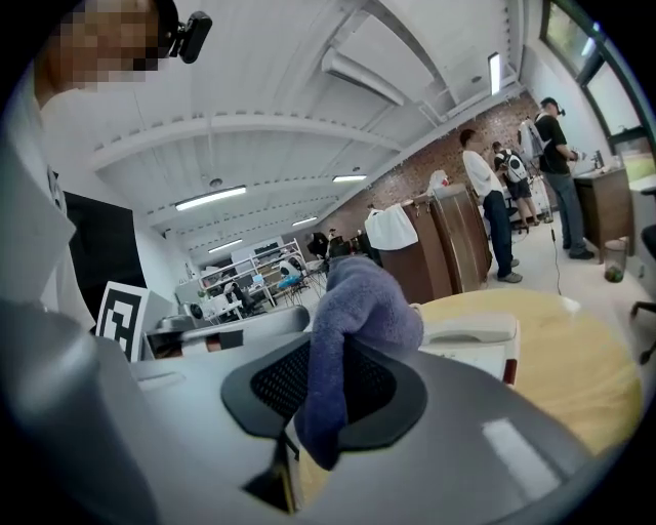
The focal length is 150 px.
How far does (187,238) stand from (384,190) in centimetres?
580.9

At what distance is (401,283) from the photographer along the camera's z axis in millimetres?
985

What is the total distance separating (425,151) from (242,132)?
3.891 meters

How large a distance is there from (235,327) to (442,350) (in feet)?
1.006

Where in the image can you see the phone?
[474, 334]

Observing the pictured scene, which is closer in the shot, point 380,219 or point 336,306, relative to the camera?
point 336,306

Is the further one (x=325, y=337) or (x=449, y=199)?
(x=449, y=199)

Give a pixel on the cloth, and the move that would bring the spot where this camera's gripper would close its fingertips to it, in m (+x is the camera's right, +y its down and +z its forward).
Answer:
(360, 304), offset (0.027, -0.022, -0.009)

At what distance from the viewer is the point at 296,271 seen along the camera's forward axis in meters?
2.560

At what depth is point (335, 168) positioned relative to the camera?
360.5cm

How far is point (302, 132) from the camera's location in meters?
2.041

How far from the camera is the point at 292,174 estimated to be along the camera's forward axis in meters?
3.146

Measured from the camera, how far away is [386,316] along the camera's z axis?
0.332ft

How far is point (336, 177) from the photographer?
333.0cm

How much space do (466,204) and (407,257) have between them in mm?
894

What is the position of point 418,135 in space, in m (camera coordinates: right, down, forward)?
(2.234, -3.024, 2.965)

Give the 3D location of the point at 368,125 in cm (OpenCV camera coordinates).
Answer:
(72.5, -244.9, 233.6)

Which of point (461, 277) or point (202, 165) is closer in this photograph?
point (461, 277)

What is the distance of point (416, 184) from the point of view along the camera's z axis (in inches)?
136.73
